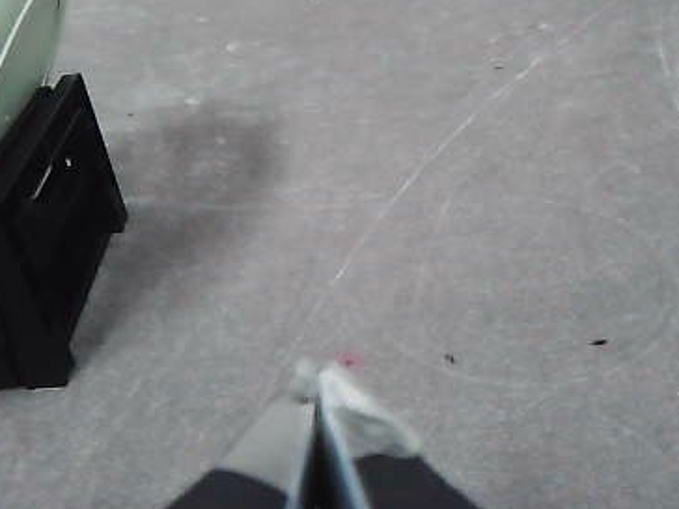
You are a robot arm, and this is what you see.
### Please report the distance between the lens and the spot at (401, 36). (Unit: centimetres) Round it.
Approx. 56 cm.

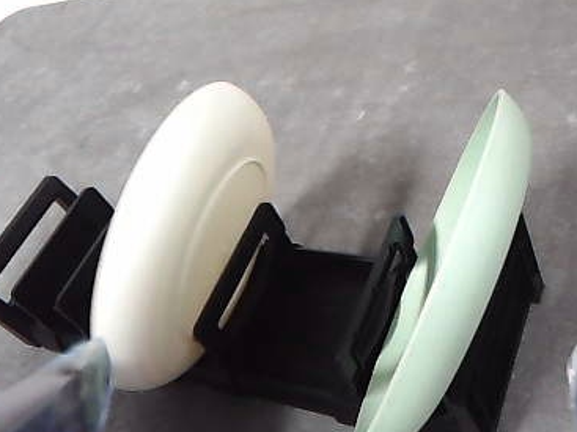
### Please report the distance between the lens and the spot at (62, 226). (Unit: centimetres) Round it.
Approx. 56 cm.

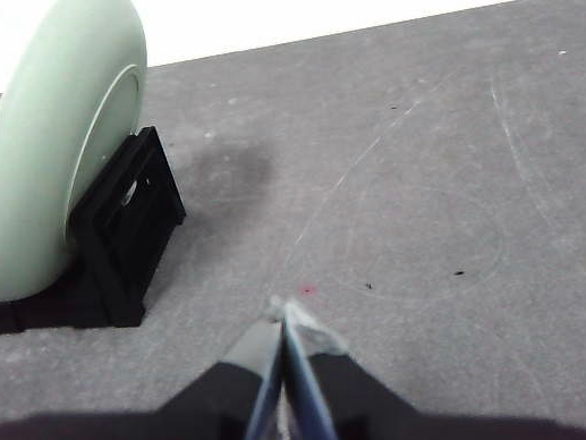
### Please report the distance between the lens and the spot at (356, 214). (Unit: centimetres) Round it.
Approx. 36 cm.

